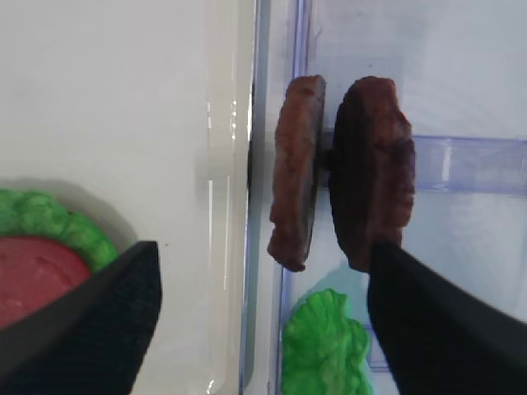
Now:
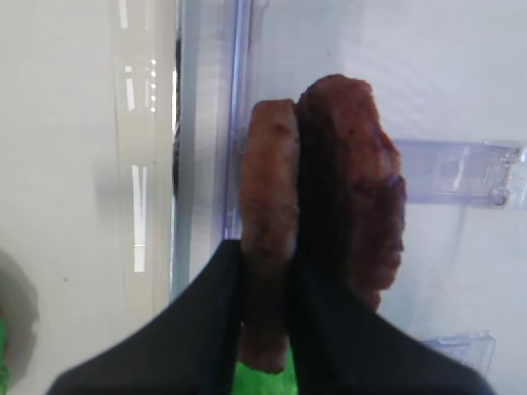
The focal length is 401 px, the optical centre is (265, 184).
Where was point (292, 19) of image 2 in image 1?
[340, 42]
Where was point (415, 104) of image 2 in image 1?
[449, 105]
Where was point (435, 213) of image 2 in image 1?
[475, 202]
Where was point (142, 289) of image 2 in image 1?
[223, 257]
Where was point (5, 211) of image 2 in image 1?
[129, 192]
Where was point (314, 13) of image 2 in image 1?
[358, 36]
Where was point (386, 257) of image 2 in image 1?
[401, 198]
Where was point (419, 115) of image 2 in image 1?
[453, 114]
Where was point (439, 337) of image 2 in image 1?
hidden
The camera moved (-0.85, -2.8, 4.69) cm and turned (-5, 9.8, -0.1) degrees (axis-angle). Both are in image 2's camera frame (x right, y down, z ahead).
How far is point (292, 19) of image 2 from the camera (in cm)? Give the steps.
Same point in image 1: (340, 42)
Lens distortion: small
Without the rotation = (340, 42) rotated by (5, -9.8, 0.1) degrees = (272, 4)
Parallax in x = 272 - 292 = -20 px
Pixels from centre = 272 - 265 = 7 px
Depth = (focal length * move right - pixels from centre * move ahead) / parallax = (401 * (-0.85) - 7 * 4.69) / (-20) = (-340.85 - 32.83) / (-20) = -373.68 / (-20) = 18.7 cm
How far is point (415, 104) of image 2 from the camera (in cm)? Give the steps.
Same point in image 1: (449, 105)
Lens distortion: small
Without the rotation = (449, 105) rotated by (5, -9.8, 0.1) degrees = (374, 74)
Parallax in x = 374 - 415 = -41 px
Pixels from centre = 374 - 265 = 109 px
Depth = (focal length * move right - pixels from centre * move ahead) / parallax = (401 * (-0.85) - 109 * 4.69) / (-41) = (-340.85 - 511.21) / (-41) = -852.06 / (-41) = 20.8 cm
